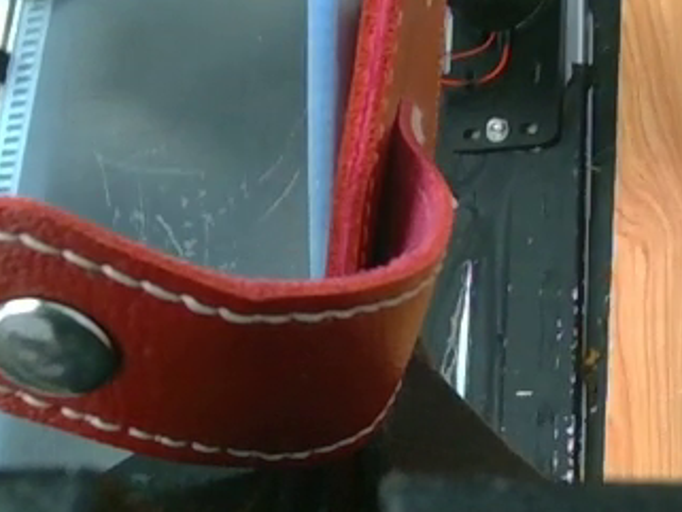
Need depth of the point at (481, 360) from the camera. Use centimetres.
Looks like 50.7 centimetres.

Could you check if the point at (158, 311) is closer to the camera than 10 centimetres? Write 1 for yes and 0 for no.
1

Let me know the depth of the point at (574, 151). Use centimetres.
That's 50.3 centimetres.

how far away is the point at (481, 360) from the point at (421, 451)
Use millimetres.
Around 431 millimetres, point to point.

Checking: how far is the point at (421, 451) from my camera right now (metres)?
0.084 metres from the camera.

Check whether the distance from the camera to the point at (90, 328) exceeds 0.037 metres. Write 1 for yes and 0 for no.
1

